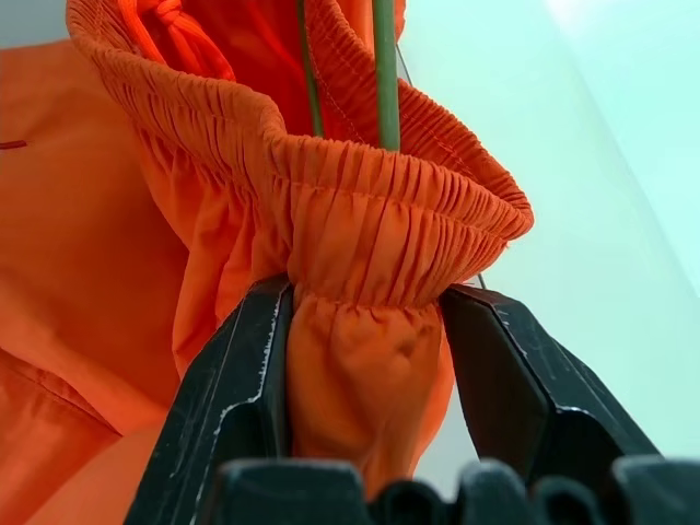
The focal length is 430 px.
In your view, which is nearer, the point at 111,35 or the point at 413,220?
the point at 413,220

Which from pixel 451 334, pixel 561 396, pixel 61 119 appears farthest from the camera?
pixel 61 119

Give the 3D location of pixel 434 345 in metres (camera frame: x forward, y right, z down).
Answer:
(0.083, 0.018, 0.016)

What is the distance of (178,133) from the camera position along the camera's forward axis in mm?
100

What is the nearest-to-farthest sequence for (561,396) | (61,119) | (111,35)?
(561,396) < (111,35) < (61,119)

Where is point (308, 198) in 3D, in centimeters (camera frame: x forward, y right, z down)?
(7.2, -0.6, -1.0)

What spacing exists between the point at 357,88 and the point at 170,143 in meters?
0.053

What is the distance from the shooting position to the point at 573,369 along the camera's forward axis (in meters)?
0.066

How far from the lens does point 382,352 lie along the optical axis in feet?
0.251

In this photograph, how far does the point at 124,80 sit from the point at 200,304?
60mm

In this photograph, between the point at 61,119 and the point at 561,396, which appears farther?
the point at 61,119

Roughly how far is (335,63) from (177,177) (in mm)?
54

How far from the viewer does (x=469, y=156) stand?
10.9 cm

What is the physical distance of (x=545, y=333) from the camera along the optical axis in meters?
0.071

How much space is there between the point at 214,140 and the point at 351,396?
60 millimetres

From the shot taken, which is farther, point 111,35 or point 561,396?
point 111,35

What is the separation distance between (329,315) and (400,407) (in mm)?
23

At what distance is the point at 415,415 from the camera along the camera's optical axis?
84mm

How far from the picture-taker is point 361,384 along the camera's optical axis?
0.076m

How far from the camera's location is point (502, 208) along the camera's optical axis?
0.279ft

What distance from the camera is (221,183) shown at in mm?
108

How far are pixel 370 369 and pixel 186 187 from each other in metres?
0.075

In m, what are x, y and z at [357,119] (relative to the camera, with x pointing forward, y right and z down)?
(0.126, 0.004, -0.041)
